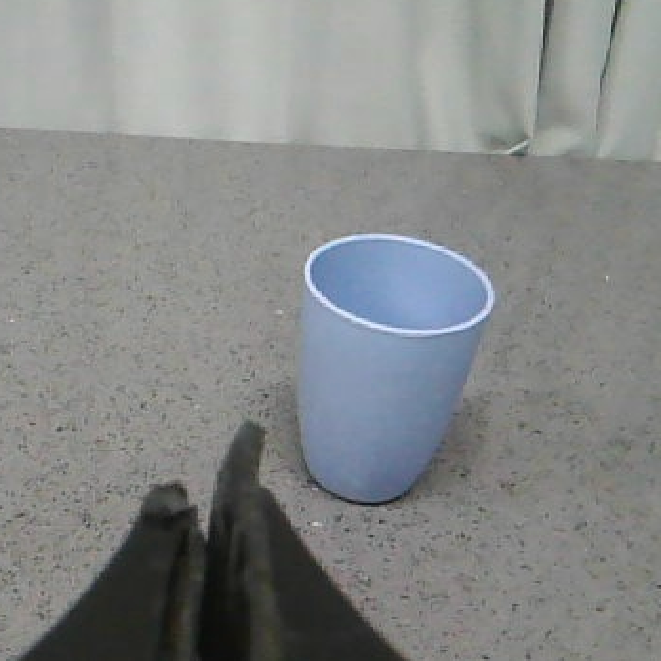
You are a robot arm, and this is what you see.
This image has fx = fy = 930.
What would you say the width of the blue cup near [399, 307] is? About 0.069 m
